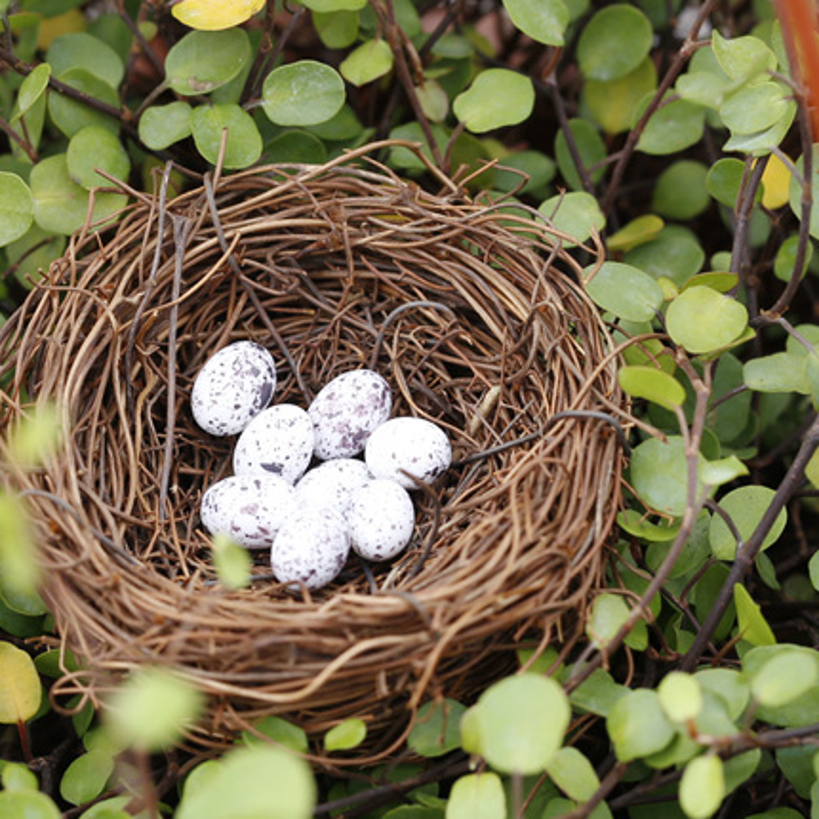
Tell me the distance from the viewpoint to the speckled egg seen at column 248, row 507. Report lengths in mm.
Around 299 millimeters.
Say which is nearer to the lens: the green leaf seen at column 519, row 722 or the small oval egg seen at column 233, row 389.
Closer: the green leaf
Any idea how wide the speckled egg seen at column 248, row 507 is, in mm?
I'd say 14 millimeters.
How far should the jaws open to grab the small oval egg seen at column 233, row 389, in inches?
I'd estimate 0.6 inches.
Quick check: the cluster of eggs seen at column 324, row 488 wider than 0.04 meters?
yes
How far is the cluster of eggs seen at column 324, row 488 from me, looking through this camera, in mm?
Depth: 308 millimeters.
